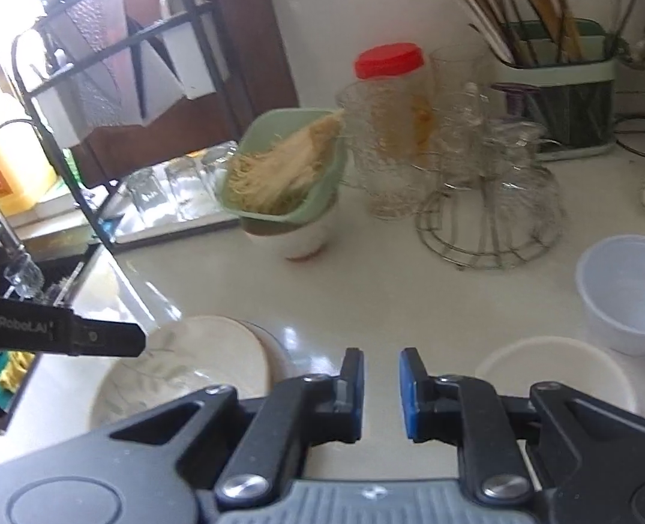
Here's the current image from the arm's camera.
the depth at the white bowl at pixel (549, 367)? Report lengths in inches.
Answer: 11.2 inches
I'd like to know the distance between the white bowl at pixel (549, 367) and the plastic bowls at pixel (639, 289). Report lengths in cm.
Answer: 15.0 centimetres
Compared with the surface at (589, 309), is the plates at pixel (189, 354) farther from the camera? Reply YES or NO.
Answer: YES
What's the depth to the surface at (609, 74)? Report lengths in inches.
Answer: 16.8 inches
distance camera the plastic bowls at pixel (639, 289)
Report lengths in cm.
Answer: 33.6 centimetres
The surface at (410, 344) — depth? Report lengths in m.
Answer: 0.383 metres
